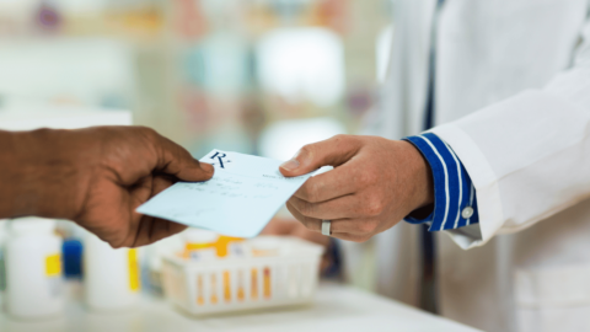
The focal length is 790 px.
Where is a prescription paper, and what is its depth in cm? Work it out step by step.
Location: (228, 196)
Edges: (138, 212), (311, 175)
Apparent span = sqrt((311 - 138)**2 + (212 - 175)**2) = 177 px
True span ~ 13.5 cm
Distance = focal length * true span / apparent span = 790 * 13.5 / 177 = 60.3 cm
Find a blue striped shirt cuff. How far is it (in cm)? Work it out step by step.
Location: (446, 186)
Edges: (430, 133), (457, 228)
Apparent span = sqrt((457 - 430)**2 + (228 - 133)**2) = 99 px
True span ~ 8.4 cm
Distance = focal length * true span / apparent span = 790 * 8.4 / 99 = 67.0 cm
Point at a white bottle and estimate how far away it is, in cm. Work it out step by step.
Location: (33, 269)
Edges: (32, 218), (35, 319)
Apparent span = sqrt((35 - 32)**2 + (319 - 218)**2) = 101 px
True span ~ 9.9 cm
Distance = focal length * true span / apparent span = 790 * 9.9 / 101 = 77.4 cm
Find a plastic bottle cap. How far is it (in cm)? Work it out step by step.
Location: (32, 225)
Edges: (10, 225), (54, 224)
Apparent span = sqrt((54 - 10)**2 + (225 - 224)**2) = 44 px
True span ~ 4.4 cm
Distance = focal length * true span / apparent span = 790 * 4.4 / 44 = 79.0 cm
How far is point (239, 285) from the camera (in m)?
0.789
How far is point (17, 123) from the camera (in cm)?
77.7
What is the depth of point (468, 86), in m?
0.854
